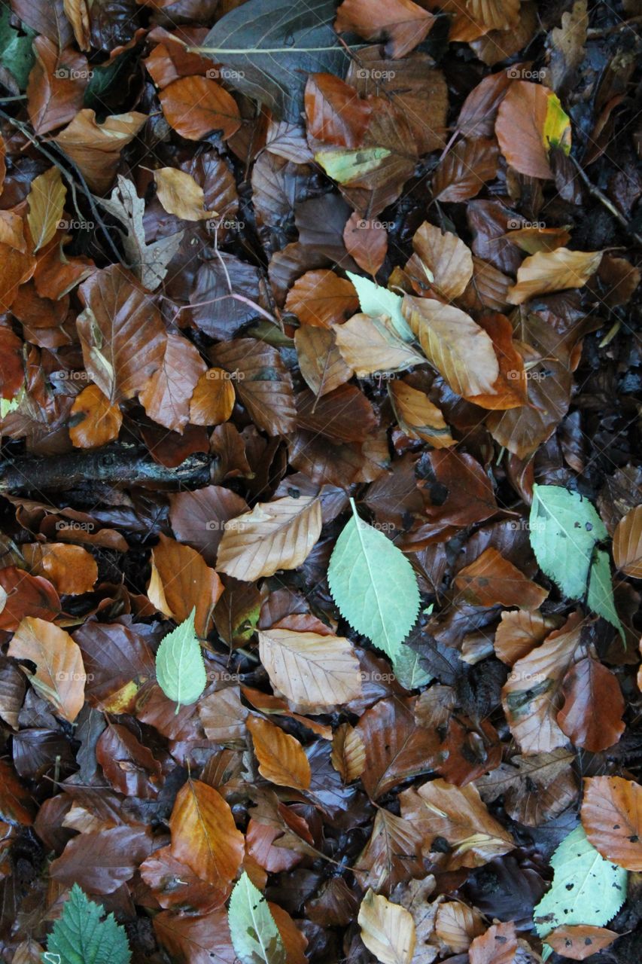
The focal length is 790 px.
how long is the tan leaf located at <541, 689>
A rough figure will do.
=> 9 centimeters
Width of the small green leaflet located at <374, 584> greater than 3.2 centimeters?
=> yes
Tell me how long the small green leaflet located at <374, 584> is, end to end. A rough figure will do.
=> 9 centimeters
Estimate the camera's range to the small green leaflet located at <374, 584>. A rough figure will do.
=> 44 centimeters
Based on this photo, what's the distance between the tan leaf located at <541, 689> and the small green leaflet located at <374, 584>? A rough figure will do.
=> 12 centimeters
